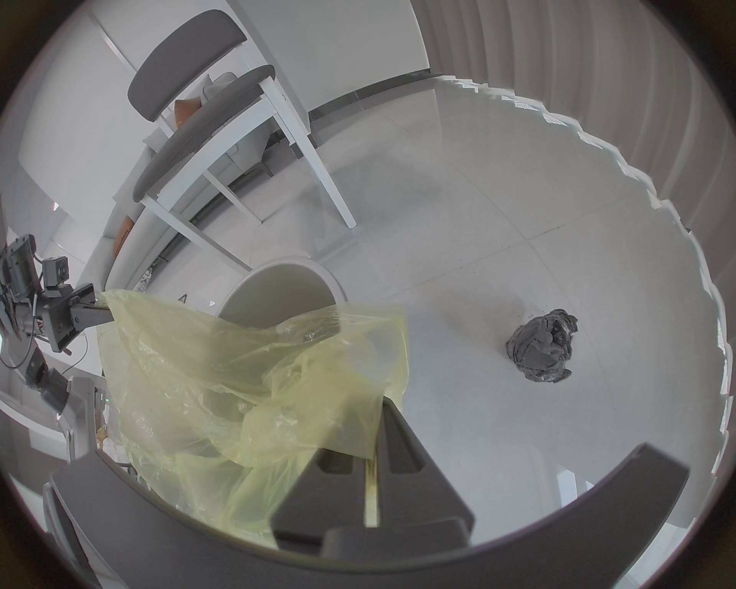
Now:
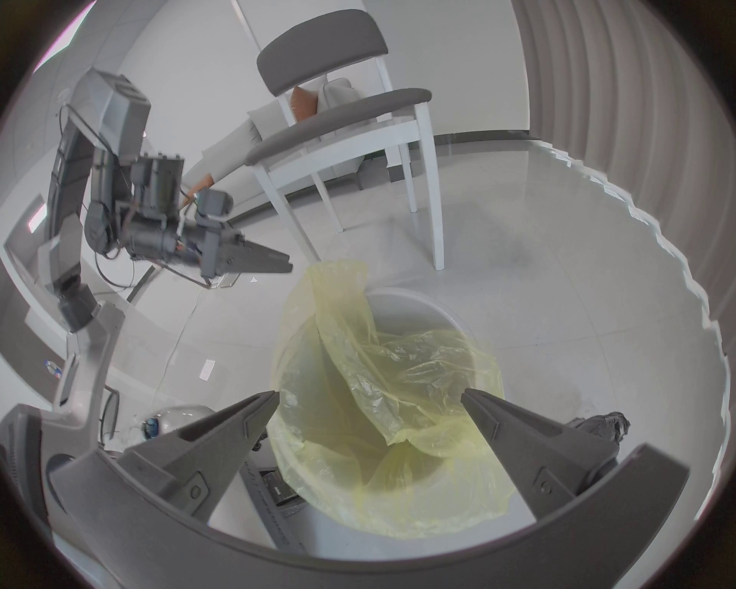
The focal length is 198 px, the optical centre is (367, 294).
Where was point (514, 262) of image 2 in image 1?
[425, 196]
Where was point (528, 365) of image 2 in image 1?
[457, 289]
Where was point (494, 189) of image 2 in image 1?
[398, 133]
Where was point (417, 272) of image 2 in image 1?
[333, 237]
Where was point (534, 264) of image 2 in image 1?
[446, 192]
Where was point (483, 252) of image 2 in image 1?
[393, 197]
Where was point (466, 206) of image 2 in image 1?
[372, 158]
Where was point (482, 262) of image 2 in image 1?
[393, 207]
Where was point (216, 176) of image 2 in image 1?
[133, 217]
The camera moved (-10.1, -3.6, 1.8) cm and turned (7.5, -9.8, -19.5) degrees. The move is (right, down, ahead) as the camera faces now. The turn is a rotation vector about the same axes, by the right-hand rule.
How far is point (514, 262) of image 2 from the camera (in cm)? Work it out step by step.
Same point in image 1: (425, 196)
Lens distortion: too large to triangulate
Depth by eye ~ 49.4 cm
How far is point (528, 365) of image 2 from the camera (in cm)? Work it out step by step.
Same point in image 1: (457, 289)
Lens distortion: too large to triangulate
Depth by eye ~ 32.9 cm
